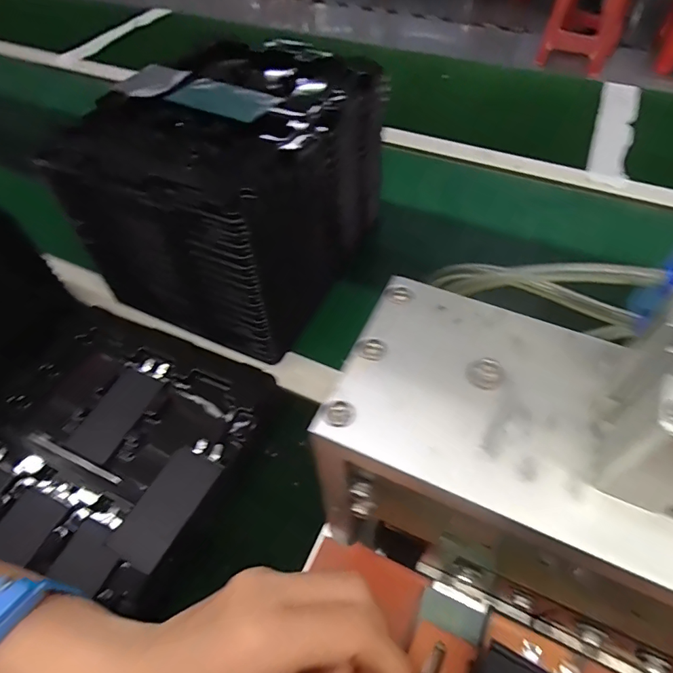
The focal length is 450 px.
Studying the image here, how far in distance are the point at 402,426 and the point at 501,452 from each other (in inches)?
1.27

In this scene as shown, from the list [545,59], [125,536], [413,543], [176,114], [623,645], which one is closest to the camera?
[623,645]

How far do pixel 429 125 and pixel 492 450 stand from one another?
830 mm

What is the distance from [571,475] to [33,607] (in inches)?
9.99

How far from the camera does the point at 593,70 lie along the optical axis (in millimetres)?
2149

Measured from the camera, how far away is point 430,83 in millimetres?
793

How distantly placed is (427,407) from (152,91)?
419 millimetres

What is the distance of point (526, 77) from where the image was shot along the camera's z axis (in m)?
0.803

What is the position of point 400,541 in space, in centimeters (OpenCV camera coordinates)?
(3.6, 11.3, 25.0)

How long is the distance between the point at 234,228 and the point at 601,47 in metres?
2.515

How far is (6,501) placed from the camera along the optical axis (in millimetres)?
349

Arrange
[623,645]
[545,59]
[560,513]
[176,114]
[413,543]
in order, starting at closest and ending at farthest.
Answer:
[560,513] → [623,645] → [413,543] → [176,114] → [545,59]

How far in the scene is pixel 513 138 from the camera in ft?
2.819

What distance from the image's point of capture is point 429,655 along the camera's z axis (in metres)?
0.215

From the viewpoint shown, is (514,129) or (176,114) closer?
(176,114)

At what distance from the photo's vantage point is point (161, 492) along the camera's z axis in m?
0.337

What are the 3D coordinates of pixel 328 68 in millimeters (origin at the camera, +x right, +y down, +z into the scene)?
(-9, -271, 455)

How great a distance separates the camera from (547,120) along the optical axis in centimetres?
83.5

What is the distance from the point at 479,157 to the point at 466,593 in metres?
0.568

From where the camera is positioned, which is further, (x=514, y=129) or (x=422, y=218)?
(x=514, y=129)

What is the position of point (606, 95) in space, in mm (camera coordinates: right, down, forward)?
(440, -392, 734)

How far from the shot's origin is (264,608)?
17.7 cm

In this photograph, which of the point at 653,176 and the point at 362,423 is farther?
the point at 653,176
